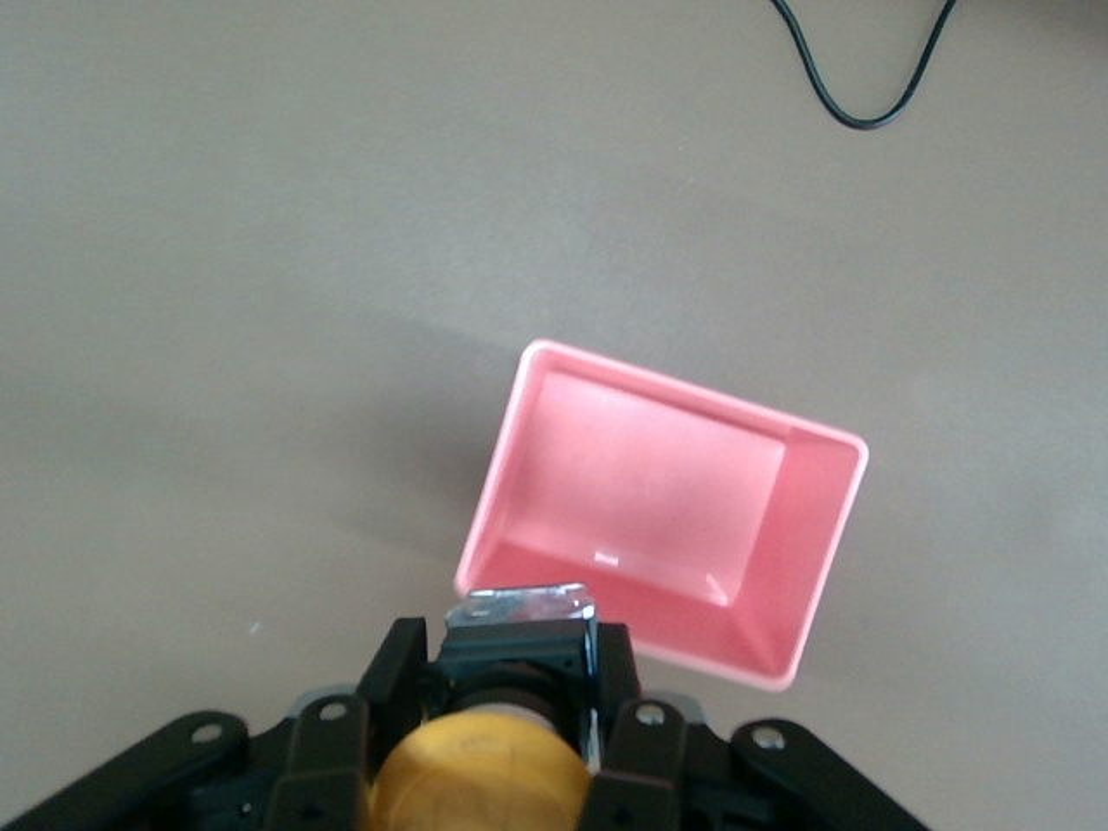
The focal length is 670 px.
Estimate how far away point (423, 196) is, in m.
0.329
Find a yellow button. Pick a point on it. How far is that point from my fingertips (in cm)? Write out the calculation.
Where the fingertips would meet: pixel (514, 662), depth ≈ 16.4 cm
Yellow button: pixel (482, 785), depth ≈ 10.4 cm
Ahead = object depth − fingertip depth = 10.4 − 16.4 = -6.0 cm
Right of the fingertips ≈ -0.1 cm
Down from the fingertips ≈ -0.3 cm
Straight-line distance = √(ahead² + right² + down²) = √((-6.0)² + (-0.1)² + (-0.3)²) = 6.0 cm
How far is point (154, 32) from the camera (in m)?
0.323
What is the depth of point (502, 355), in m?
0.335
